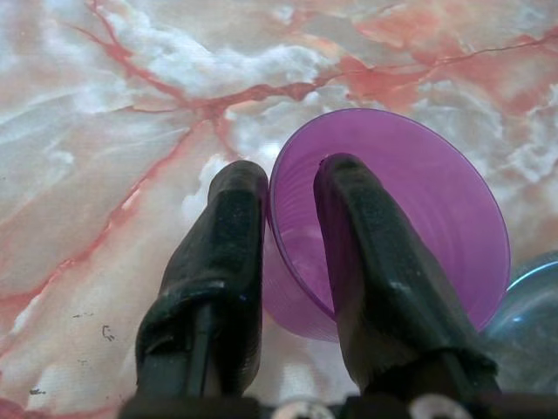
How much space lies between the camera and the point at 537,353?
16.9 centimetres

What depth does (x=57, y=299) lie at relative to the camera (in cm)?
16.0

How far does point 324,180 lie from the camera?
0.304 feet

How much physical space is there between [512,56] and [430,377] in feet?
1.077

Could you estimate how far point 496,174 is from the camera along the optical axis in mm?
232

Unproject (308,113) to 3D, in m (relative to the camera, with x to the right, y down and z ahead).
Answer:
(0.020, -0.062, 0.234)

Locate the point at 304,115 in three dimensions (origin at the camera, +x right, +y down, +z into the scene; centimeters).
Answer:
(1.7, -6.0, 23.3)

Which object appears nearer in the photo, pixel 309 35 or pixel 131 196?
pixel 131 196

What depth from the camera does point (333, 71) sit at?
25.8 cm

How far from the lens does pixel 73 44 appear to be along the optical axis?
23.7 cm

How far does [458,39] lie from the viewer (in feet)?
0.982

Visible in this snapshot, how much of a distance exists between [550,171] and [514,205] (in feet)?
0.156

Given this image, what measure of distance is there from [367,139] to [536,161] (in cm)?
18.0

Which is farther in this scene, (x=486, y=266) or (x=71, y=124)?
(x=71, y=124)

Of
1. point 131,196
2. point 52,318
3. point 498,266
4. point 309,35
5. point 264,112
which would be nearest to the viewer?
point 498,266

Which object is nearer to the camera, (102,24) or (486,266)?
(486,266)

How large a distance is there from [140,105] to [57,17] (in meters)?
0.103

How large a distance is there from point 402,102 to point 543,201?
11.2cm

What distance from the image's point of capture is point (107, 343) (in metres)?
0.154

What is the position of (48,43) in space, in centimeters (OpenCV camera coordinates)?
(-15.4, -11.0, 23.5)

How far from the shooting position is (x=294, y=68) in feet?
0.833

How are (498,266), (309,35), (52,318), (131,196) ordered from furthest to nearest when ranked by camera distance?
(309,35), (131,196), (52,318), (498,266)

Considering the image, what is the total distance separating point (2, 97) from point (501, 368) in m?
0.309
